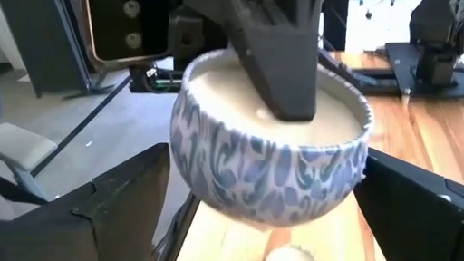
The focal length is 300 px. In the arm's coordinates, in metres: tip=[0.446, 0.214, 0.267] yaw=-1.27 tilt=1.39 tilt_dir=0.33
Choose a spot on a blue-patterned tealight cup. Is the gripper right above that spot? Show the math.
Blue-patterned tealight cup: pixel (268, 153)
Where the gripper would land: (263, 154)
Error right in the image ≈ 0.002 m
Error up in the image ≈ -0.026 m
Image right, in the arm's axes = (cos(yaw), sin(yaw)) = (cos(-1.27), sin(-1.27)) = (0.296, -0.955)
Image up, in the arm's axes = (-sin(yaw), cos(yaw)) = (0.955, 0.296)
Move = error right · image right + error up · image up = 0.002 · (0.296, -0.955) + (-0.026) · (0.955, 0.296) = (-0.024, -0.010) m
Goal = tip + move = (0.446, 0.214) + (-0.024, -0.010) = (0.422, 0.204) m
Distance to move = √((-0.024)² + (-0.010)²) = 0.026 m
Lined up (within 0.02 m)? 0.026 ≥ 0.02, so no
